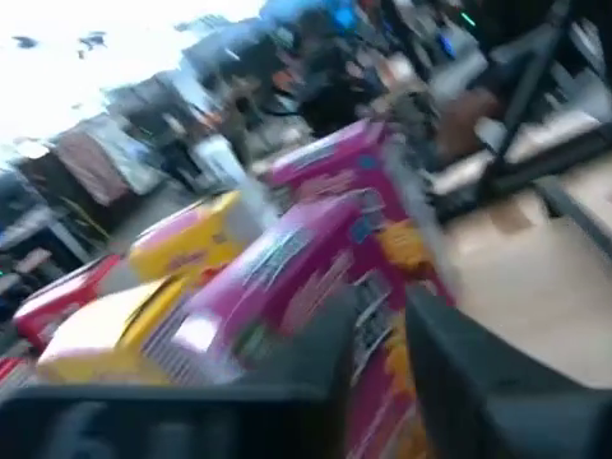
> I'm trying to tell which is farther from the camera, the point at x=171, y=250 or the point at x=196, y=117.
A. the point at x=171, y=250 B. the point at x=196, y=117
B.
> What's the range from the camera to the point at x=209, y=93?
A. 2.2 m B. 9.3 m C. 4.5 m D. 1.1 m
C.
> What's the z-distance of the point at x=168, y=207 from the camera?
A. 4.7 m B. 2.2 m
A.
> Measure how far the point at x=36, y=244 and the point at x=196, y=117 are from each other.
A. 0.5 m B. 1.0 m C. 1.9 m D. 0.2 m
C.
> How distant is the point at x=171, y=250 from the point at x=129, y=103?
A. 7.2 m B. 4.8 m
B.
